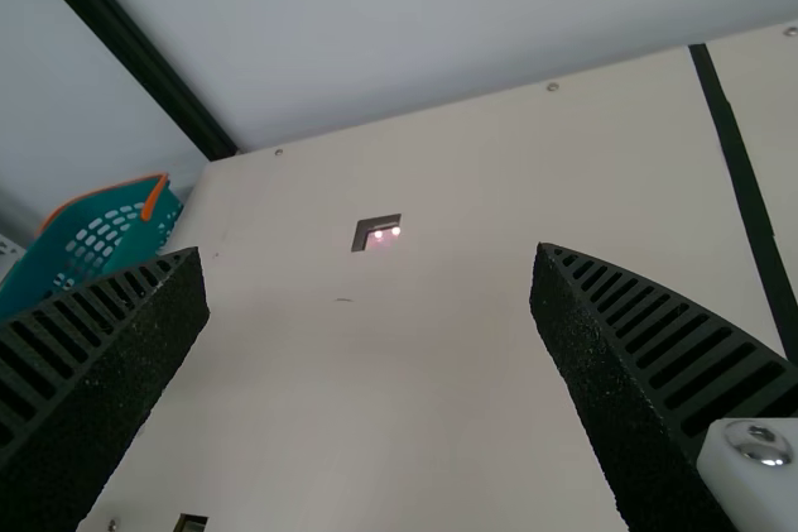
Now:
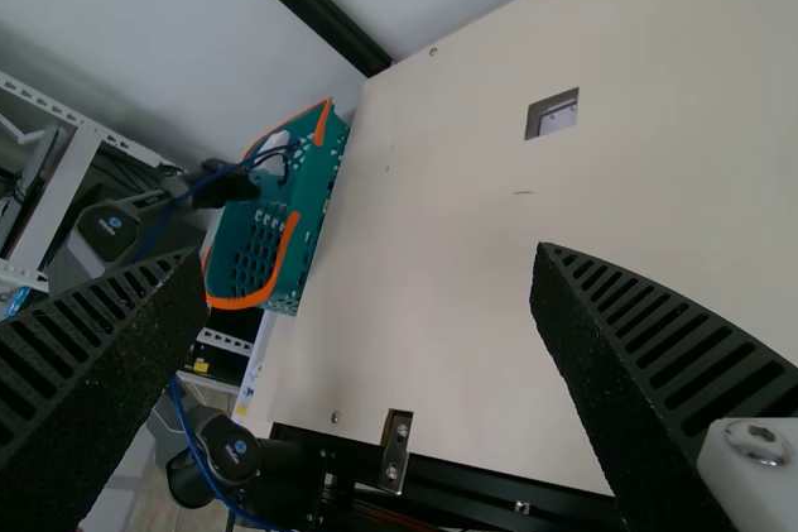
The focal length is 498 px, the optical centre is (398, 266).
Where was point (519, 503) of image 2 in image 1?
out of view
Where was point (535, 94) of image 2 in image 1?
[364, 213]
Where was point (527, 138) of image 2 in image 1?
[353, 250]
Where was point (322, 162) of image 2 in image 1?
[147, 235]
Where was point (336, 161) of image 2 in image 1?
[163, 235]
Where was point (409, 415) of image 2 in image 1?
[203, 520]
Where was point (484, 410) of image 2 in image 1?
[283, 514]
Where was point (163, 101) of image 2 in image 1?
out of view
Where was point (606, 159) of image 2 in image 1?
[417, 281]
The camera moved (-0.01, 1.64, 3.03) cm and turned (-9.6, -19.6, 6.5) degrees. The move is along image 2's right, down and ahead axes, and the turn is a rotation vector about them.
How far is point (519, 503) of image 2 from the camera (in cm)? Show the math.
Same point in image 1: out of view, so can't triangulate
Depth by eye: about 41.5 cm
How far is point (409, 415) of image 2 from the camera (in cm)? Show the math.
Same point in image 1: (203, 520)
Lens distortion: small
Without the rotation = (203, 520) rotated by (9.6, 19.6, -6.5) degrees = (410, 419)
Disparity in y = 419 - 415 = 4 px, too small to triangulate
Depth by eye: about 52.4 cm
